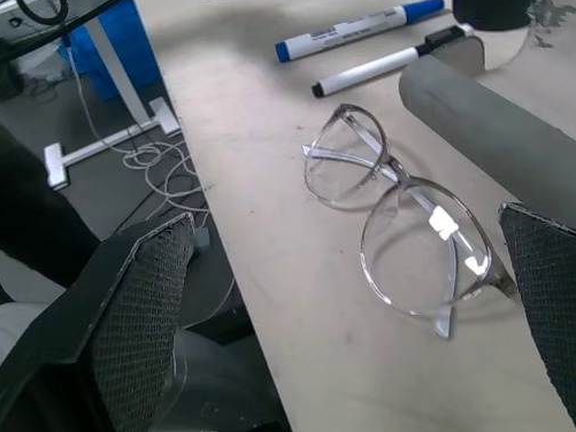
Point column 462, row 269 sits 16 cm from the camera.
Point column 223, row 69 sits 31 cm from the camera.
Point column 557, row 383 sits 8 cm from the camera.
Point column 247, row 15 sits 36 cm from the camera.
Point column 470, row 98 sits 20 cm from the camera.
Point column 143, row 369 sits 7 cm from the camera.
Seen from the camera, point column 370, row 409 lies at a depth of 14 cm.
